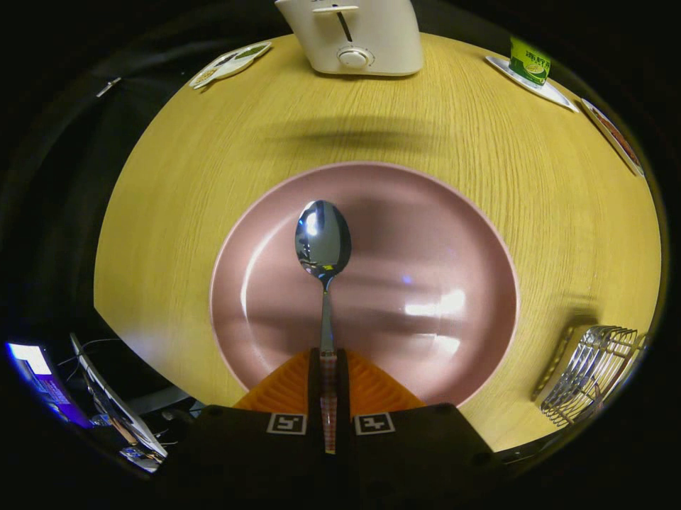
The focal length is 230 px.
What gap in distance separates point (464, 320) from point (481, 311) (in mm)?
14

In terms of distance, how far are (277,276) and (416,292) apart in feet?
0.326

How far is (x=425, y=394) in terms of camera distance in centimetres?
12.9

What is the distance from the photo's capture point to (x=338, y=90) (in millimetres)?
190

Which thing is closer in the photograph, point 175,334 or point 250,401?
point 250,401

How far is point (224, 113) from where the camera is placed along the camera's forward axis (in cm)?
21.7

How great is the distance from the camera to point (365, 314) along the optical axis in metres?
0.153

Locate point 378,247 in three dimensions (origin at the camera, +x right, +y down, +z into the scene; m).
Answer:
(0.026, -0.006, 0.157)

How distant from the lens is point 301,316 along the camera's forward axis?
0.160 metres

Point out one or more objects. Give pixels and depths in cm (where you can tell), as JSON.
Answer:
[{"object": "white toaster", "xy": [361, 35]}, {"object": "spoon", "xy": [323, 244], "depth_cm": 15.6}, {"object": "green carton", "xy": [528, 61]}, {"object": "wire cutlery holder", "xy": [588, 372]}, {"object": "pink plate", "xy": [439, 234], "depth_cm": 14.9}]

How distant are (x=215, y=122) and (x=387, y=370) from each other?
13.92 inches

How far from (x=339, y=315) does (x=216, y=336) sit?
95mm

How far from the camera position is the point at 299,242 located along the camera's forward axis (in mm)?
160

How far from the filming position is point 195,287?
187 mm

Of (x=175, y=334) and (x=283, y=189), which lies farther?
(x=175, y=334)

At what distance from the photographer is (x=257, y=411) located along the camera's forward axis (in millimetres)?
59

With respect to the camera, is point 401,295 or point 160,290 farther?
point 160,290

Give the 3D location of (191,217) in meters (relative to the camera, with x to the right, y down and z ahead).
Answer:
(-0.150, -0.045, 0.198)
